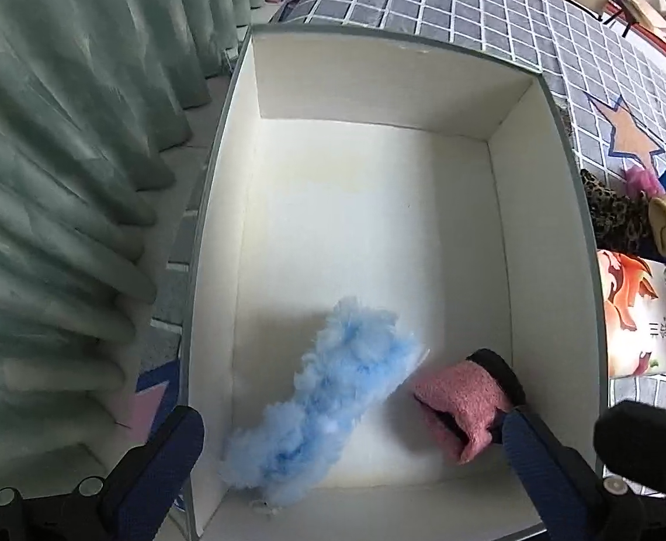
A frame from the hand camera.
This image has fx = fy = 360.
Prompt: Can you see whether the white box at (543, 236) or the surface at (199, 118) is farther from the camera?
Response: surface at (199, 118)

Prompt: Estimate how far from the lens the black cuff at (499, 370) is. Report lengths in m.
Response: 0.193

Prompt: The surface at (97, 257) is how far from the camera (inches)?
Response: 21.8

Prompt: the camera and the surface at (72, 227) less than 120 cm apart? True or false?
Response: True.

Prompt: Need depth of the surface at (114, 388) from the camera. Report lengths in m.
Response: 0.701

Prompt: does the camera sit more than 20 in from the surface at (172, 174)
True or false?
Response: True.

